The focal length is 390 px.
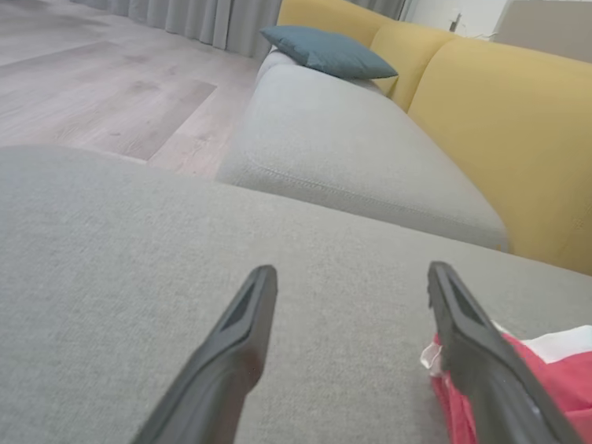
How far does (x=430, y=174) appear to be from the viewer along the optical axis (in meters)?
0.773

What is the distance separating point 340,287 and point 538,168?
0.644 m

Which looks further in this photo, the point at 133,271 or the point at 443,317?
the point at 133,271

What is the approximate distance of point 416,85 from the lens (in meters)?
1.628

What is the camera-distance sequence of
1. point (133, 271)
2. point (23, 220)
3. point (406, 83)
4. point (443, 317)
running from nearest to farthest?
point (443, 317)
point (133, 271)
point (23, 220)
point (406, 83)

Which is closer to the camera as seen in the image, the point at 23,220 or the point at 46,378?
the point at 46,378

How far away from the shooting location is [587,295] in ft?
1.431

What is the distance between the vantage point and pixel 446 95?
4.220ft

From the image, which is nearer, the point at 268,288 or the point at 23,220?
the point at 268,288

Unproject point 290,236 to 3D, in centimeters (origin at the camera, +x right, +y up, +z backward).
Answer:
(-0.4, -1.4, -38.1)

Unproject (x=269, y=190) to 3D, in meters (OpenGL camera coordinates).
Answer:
(-0.041, 0.050, -0.636)

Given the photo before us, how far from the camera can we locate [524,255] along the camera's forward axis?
2.362ft

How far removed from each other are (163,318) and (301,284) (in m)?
0.107

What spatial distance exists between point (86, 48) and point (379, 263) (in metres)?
2.421

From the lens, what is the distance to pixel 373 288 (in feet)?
1.079

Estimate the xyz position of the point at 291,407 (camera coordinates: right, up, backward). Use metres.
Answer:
(-0.003, -0.107, -0.217)

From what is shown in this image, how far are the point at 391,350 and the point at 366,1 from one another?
12.309ft

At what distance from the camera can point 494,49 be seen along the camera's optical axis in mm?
1140

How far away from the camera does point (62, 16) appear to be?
2.745m

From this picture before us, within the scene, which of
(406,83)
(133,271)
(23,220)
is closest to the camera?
(133,271)

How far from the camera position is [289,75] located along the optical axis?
1.287 m

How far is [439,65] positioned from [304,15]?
1582mm

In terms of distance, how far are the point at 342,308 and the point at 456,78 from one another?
47.17 inches
